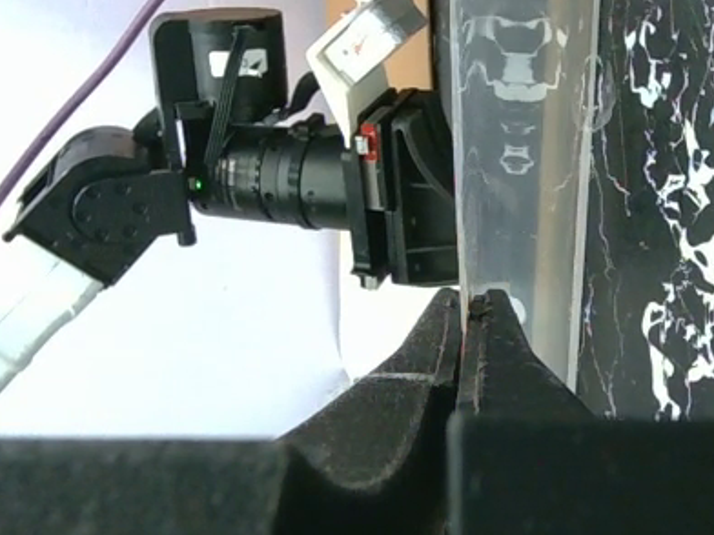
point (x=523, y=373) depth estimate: 3.8 in.
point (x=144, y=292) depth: 34.2 in.
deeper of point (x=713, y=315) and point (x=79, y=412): Point (x=79, y=412).
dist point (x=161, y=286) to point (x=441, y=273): 19.5 in.
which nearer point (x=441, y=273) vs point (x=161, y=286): Point (x=441, y=273).
